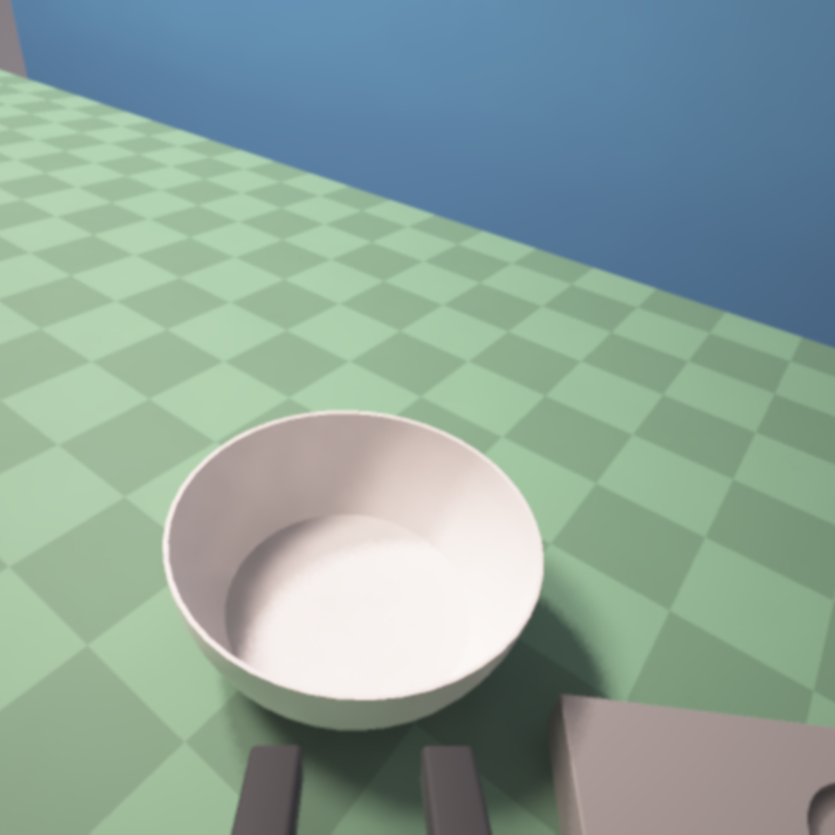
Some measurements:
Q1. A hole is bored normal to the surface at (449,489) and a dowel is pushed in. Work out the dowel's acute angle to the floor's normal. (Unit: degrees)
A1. 71°

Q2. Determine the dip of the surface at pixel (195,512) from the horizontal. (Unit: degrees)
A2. 78°

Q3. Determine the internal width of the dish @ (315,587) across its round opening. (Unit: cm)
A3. 11 cm

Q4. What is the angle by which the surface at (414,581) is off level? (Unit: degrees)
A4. 0°

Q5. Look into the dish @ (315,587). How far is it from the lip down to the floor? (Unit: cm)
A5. 4 cm

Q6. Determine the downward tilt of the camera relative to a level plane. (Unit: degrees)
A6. 37°

